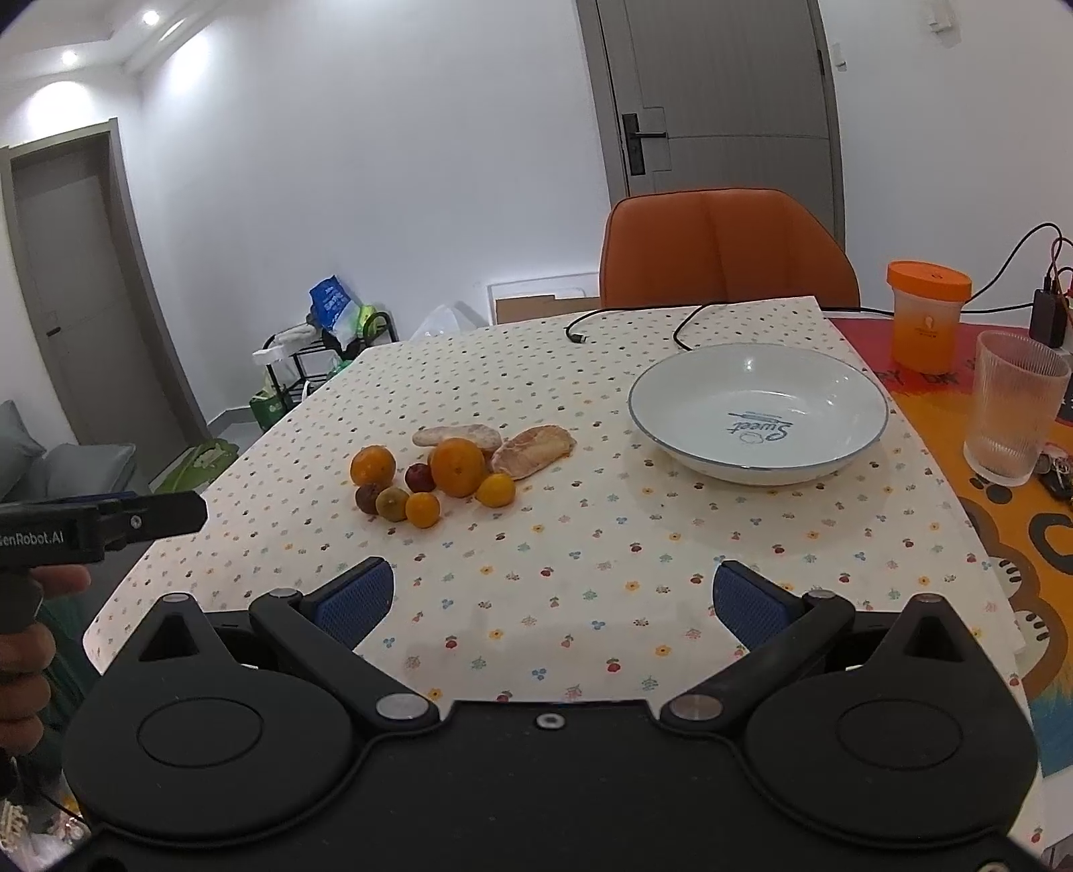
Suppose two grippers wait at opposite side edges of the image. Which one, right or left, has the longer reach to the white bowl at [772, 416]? left
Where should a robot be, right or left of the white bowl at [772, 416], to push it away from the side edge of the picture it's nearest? right
